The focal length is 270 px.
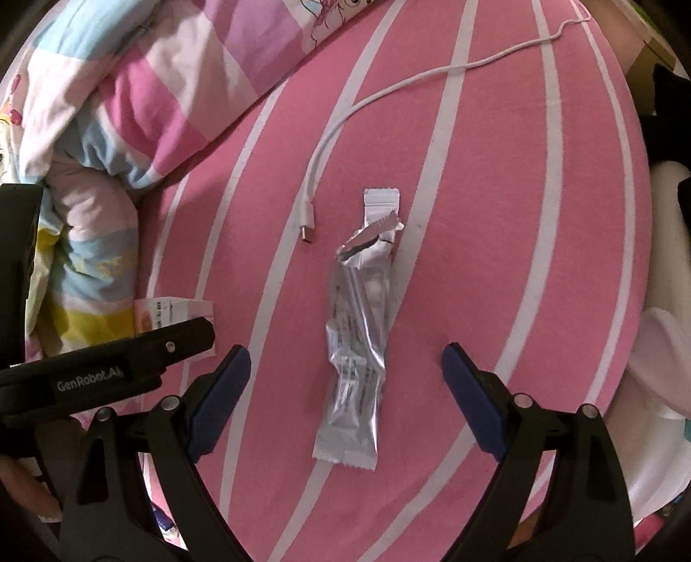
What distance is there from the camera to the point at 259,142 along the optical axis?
0.533 ft

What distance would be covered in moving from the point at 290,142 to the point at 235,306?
0.112 meters

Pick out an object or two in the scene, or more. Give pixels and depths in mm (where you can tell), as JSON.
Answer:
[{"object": "pink white-striped bedsheet", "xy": [497, 216], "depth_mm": 114}, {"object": "white cable", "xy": [335, 127]}, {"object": "torn silver foil wrapper", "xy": [359, 346], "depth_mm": 120}]

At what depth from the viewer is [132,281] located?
7.00 inches

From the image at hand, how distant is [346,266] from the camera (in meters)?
0.122

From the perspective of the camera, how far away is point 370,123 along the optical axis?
138mm

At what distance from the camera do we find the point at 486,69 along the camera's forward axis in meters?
0.117

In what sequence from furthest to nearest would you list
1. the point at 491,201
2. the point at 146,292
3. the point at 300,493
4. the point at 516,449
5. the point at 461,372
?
the point at 146,292
the point at 300,493
the point at 491,201
the point at 461,372
the point at 516,449

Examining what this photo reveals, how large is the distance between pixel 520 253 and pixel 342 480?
162 mm

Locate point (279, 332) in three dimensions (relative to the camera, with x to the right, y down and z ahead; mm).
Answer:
(-38, 31, 146)

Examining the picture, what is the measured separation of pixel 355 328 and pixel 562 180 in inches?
5.46

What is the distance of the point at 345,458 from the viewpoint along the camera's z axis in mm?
123

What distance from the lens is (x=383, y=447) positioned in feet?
0.401

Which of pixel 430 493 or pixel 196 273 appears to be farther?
pixel 196 273

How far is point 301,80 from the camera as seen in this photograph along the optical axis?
157 mm

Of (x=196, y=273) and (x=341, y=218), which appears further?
(x=196, y=273)

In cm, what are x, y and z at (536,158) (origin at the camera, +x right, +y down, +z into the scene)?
(10.4, -6.5, 10.8)

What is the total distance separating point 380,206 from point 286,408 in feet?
0.412
